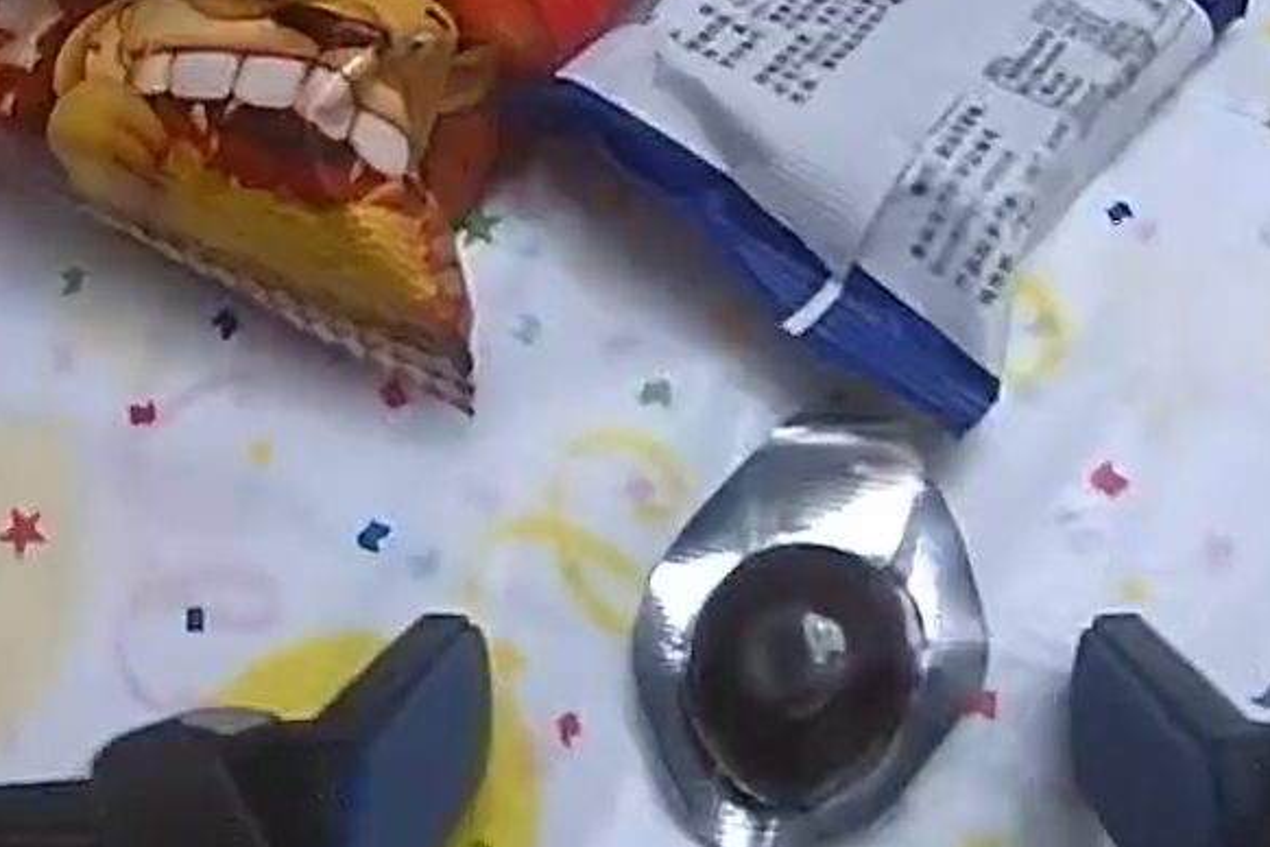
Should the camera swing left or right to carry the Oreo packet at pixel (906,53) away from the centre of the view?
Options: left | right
left
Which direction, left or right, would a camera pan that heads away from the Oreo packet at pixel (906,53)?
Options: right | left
left
